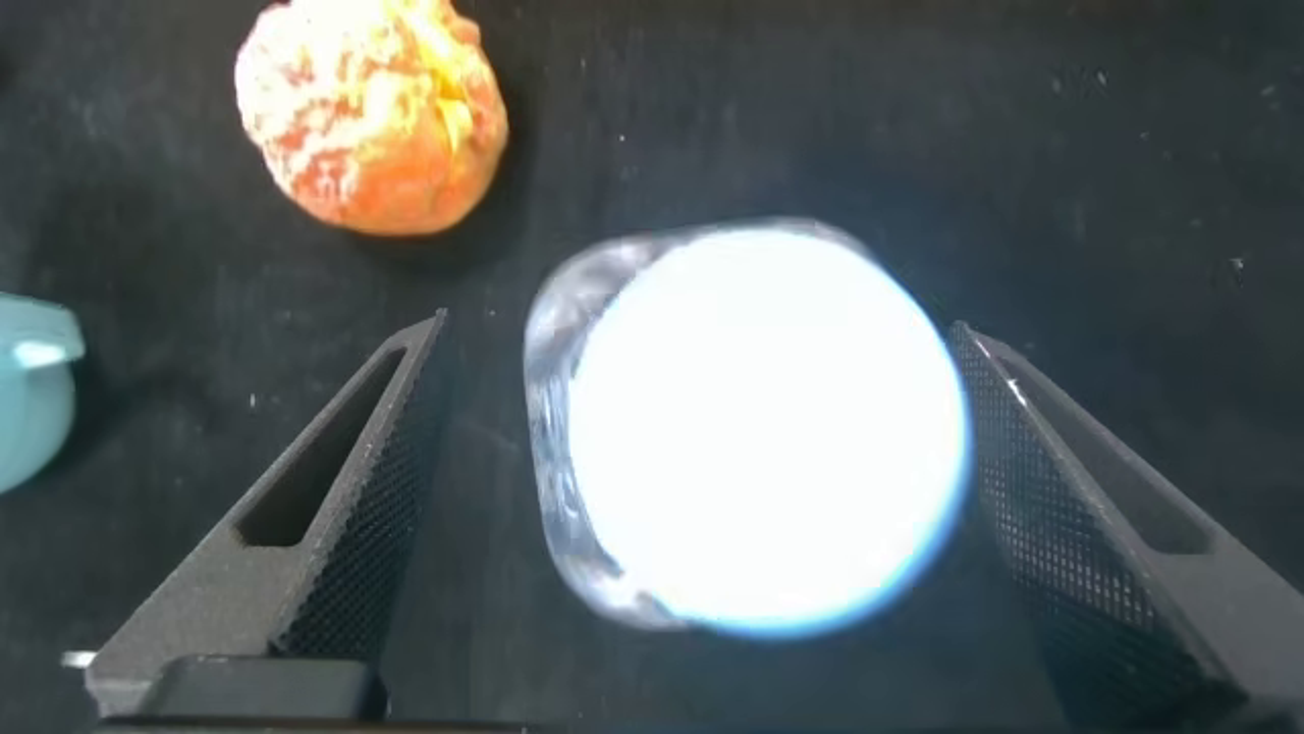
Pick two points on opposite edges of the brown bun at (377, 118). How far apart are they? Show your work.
True size ≈ 7.5 cm
Opposite edges: (241, 118), (506, 118)
Size in the image = 506 - 241 = 265 px
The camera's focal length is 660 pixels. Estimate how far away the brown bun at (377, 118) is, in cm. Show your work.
Distance from the camera = focal length · true size / size in the image = 660 · 7.5 / 265 = 18.7 cm
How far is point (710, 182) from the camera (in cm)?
22.1
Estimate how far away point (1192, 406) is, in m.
0.206
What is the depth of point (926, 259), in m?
0.215
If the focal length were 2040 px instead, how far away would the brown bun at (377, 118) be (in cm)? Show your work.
Distance from the camera = focal length · true size / size in the image = 2040 · 7.5 / 265 = 57.7 cm
